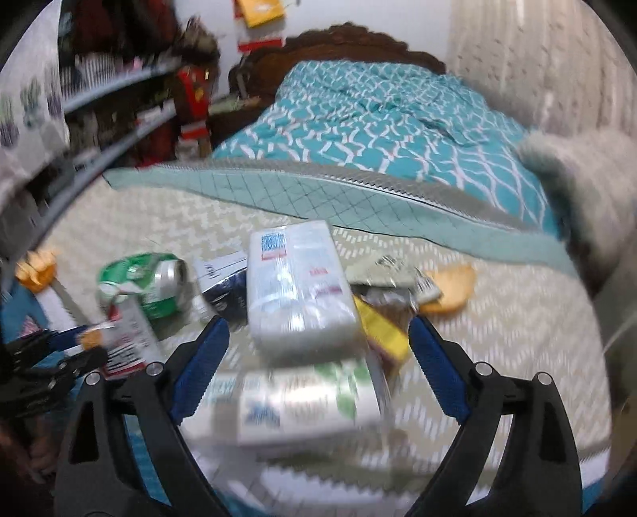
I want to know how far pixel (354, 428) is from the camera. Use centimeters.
10.9 centimeters

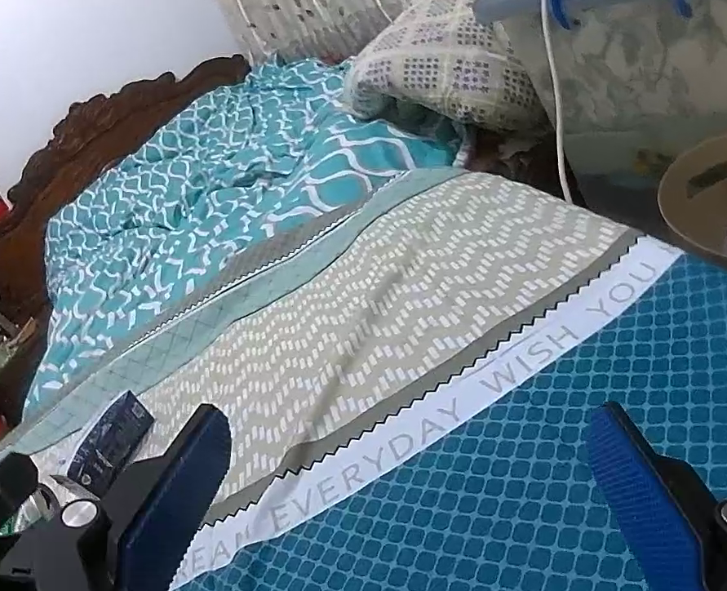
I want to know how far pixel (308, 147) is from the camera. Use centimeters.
105.4 centimeters

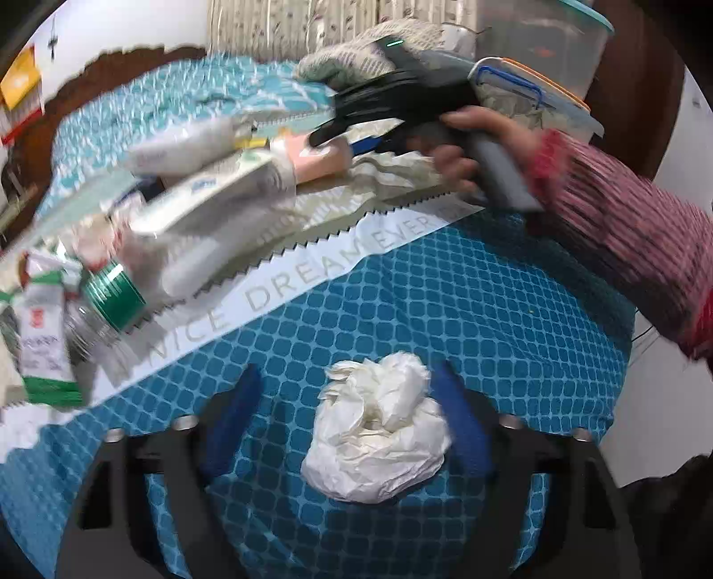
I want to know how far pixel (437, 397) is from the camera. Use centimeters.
10.5 centimeters

